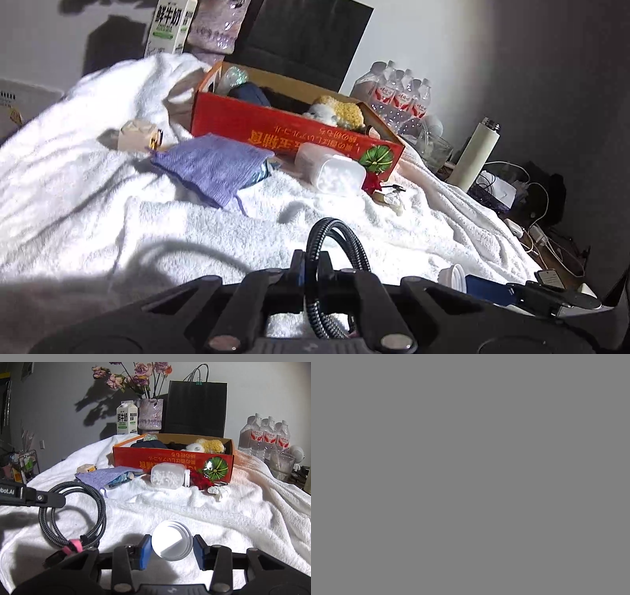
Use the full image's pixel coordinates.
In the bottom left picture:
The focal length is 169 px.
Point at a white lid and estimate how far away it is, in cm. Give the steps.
Location: (172, 542)
Opposite edges: (172, 520), (172, 561)
Size in pixels = 561 - 520 = 41 px
Actual size ≈ 3.5 cm
Depth = focal length · actual size / size in pixels = 169 · 3.5 / 41 = 14.4 cm
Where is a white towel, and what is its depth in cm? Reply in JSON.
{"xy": [240, 517], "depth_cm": 24.3}
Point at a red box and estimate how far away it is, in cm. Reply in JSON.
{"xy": [172, 455], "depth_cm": 39.4}
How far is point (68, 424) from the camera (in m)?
1.01
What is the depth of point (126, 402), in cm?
65.0
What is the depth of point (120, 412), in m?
0.65
